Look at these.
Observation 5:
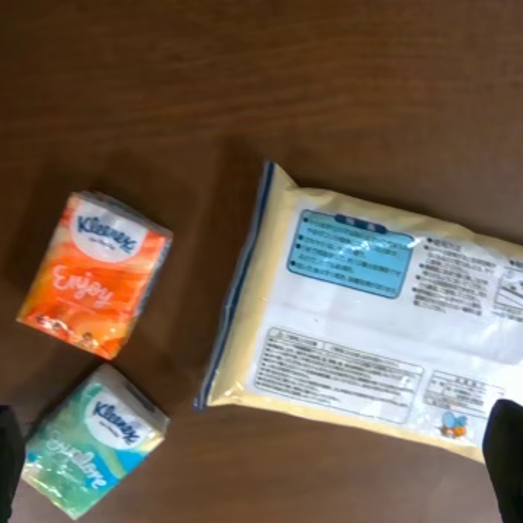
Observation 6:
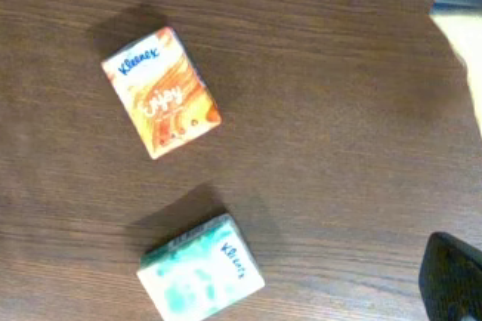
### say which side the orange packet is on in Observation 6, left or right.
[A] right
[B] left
B

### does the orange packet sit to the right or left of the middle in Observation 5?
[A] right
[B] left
B

